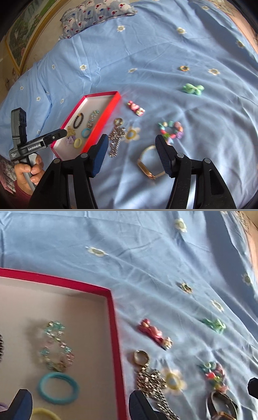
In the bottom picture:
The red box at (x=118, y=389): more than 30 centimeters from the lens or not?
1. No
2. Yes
1

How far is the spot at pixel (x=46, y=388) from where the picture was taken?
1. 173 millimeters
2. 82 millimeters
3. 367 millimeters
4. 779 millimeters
1

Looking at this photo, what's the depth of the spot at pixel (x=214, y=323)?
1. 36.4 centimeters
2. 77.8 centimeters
1

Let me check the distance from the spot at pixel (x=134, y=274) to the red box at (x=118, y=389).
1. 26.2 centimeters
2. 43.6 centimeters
1

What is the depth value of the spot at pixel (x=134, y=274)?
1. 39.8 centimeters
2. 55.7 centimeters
1

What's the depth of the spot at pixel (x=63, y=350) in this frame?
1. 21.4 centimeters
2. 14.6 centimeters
1

